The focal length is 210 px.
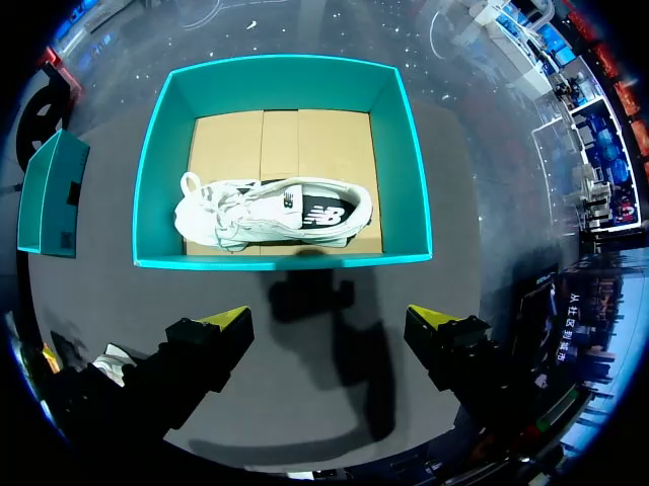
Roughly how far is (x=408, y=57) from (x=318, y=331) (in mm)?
1597

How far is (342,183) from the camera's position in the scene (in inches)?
10.35

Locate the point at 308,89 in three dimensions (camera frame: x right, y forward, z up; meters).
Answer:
(-0.031, 0.308, 0.248)

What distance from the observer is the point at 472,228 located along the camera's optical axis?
421mm

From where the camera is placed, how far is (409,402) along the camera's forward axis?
1.192ft

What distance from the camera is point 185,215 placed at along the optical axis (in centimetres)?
25.4

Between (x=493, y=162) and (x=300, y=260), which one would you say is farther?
(x=493, y=162)

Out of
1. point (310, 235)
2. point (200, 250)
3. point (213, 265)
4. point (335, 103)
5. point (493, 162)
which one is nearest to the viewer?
point (213, 265)

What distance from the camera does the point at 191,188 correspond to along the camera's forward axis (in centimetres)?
32.1

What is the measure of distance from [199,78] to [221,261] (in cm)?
29.2

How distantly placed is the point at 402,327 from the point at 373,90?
0.445 m

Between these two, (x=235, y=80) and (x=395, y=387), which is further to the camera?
(x=395, y=387)

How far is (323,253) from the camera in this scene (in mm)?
354

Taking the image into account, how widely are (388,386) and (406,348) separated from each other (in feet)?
0.313

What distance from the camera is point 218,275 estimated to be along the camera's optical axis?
0.326 metres

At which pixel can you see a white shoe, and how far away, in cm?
(274, 213), 24.8 cm

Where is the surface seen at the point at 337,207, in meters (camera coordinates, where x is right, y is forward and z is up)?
(0.015, 0.307, 0.039)

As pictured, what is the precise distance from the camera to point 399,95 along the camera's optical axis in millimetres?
263
